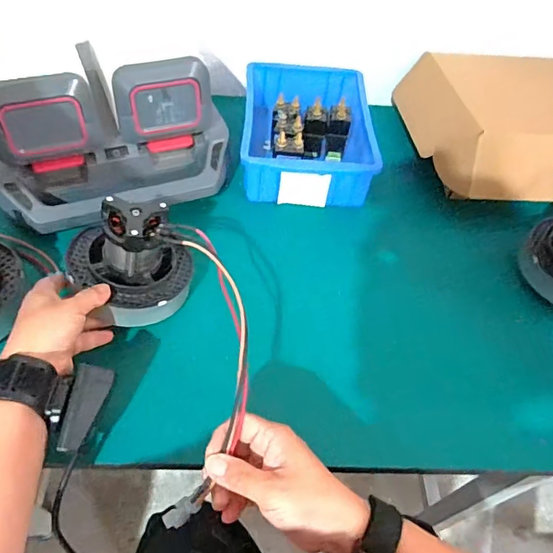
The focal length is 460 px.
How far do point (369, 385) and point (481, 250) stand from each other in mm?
229

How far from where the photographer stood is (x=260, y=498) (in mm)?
320

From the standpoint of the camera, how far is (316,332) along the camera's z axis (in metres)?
0.520

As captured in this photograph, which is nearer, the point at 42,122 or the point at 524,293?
the point at 42,122

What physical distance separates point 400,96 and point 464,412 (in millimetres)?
494

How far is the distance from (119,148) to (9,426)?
0.349 m

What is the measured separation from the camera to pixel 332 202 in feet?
2.039

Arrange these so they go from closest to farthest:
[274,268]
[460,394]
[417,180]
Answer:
1. [460,394]
2. [274,268]
3. [417,180]

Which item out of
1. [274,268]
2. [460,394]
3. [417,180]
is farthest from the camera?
[417,180]

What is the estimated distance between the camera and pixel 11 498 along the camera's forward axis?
1.041 ft

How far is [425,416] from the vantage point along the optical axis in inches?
18.98

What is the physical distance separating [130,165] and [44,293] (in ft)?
0.719

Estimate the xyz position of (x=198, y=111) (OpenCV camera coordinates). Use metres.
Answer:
(-0.092, -0.195, 0.547)

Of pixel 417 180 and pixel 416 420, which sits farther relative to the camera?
pixel 417 180

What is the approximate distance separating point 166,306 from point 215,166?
207mm

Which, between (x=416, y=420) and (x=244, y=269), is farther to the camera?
(x=244, y=269)

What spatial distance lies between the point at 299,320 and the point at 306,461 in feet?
0.672

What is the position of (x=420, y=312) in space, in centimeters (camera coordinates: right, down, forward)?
(17.1, 4.3, 54.9)

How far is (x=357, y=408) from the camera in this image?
1.560 ft

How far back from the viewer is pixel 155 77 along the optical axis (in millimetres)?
514

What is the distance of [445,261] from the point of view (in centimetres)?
57.3

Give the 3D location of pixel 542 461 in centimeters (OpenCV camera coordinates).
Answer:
(26.6, 18.5, 46.3)

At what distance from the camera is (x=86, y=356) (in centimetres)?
45.4
